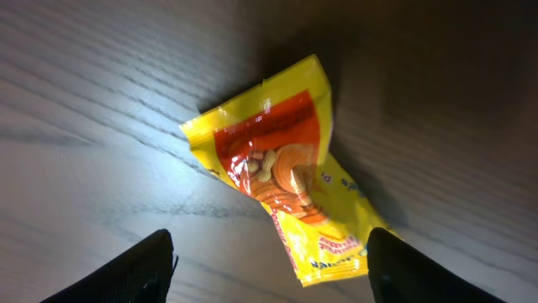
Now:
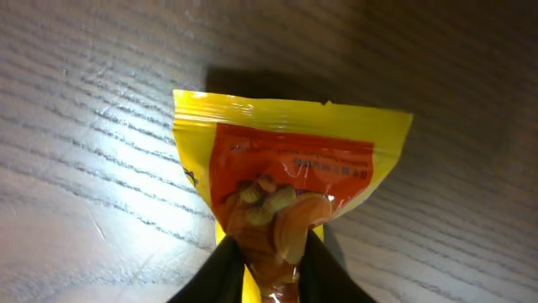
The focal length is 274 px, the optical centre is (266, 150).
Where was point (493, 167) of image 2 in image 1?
[468, 129]
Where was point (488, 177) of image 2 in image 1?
[464, 137]
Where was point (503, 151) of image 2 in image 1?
[477, 116]
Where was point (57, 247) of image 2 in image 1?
[125, 183]
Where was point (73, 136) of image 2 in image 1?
[140, 98]
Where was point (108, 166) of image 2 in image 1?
[165, 121]
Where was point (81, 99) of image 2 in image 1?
[147, 70]
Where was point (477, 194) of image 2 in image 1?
[453, 151]
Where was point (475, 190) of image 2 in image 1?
[452, 148]
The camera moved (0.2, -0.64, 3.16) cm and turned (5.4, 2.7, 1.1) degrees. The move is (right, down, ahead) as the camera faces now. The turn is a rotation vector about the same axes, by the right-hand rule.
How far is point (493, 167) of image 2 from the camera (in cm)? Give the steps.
In image 1: (468, 129)
Lens distortion: small
Corrected for the turn = (468, 129) rotated by (-5.4, -2.7, -1.1) degrees = (448, 152)
Parallax in x = 448 − 493 = -45 px
Pixels from centre = 448 − 266 = 182 px
Depth = (focal length × move right − pixels from centre × move ahead) ÷ parallax = (274 × 0.2 − 182 × 3.16) ÷ (-45) = (54.8 − 575.12) ÷ (-45) = -520.32 ÷ (-45) = 11.6 cm
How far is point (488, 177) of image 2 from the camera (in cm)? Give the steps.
In image 1: (464, 137)
Lens distortion: small
Corrected for the turn = (464, 137) rotated by (-5.4, -2.7, -1.1) degrees = (445, 159)
Parallax in x = 445 − 488 = -43 px
Pixels from centre = 445 − 266 = 179 px
Depth = (focal length × move right − pixels from centre × move ahead) ÷ parallax = (274 × 0.2 − 179 × 3.16) ÷ (-43) = (54.8 − 565.64) ÷ (-43) = -510.84 ÷ (-43) = 11.9 cm
